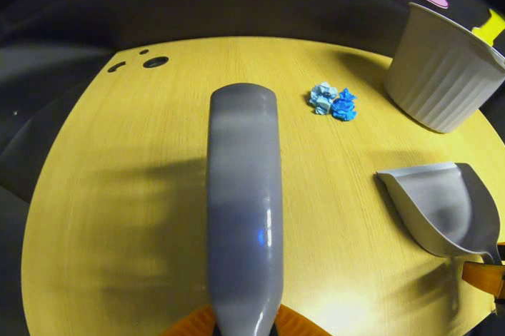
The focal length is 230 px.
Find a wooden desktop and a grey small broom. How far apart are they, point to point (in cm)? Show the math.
Wooden desktop: at (111, 224), depth ≈ 21.4 cm
Grey small broom: at (245, 187), depth ≈ 10.2 cm
Difference in the image plane ≈ 14.9 cm
Depth difference = 21.4 - 10.2 = 11.2 cm
Straight-line distance = √(difference in the image plane² + depth difference²) = √(14.9² + 11.2²) = 18.6 cm
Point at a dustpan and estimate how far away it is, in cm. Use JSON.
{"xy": [442, 210], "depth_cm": 22.6}
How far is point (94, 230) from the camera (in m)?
0.210
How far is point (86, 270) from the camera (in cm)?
18.9
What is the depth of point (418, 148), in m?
0.283
